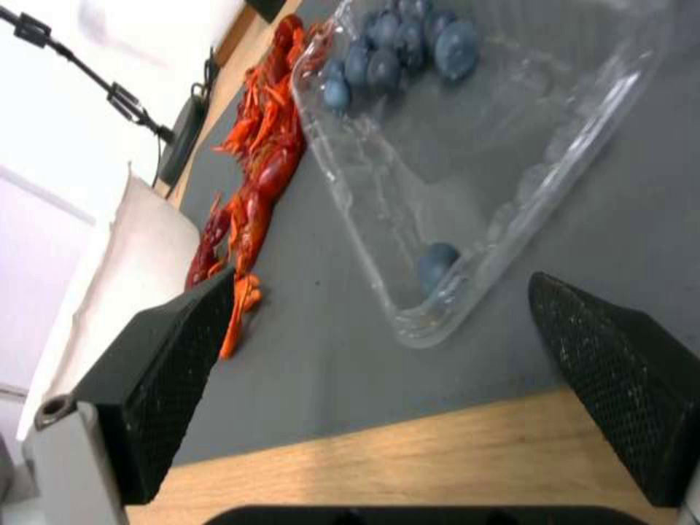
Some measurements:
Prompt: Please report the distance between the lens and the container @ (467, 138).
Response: It's 0.166 m away.

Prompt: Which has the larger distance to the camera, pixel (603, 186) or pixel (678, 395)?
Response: I'd go with pixel (603, 186).

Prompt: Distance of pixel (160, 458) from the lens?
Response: Close to 0.078 m.

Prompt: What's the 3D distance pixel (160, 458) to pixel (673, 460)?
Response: Roughly 0.106 m in a straight line.

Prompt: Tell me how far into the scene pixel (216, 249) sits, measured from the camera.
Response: It's about 0.337 m away.

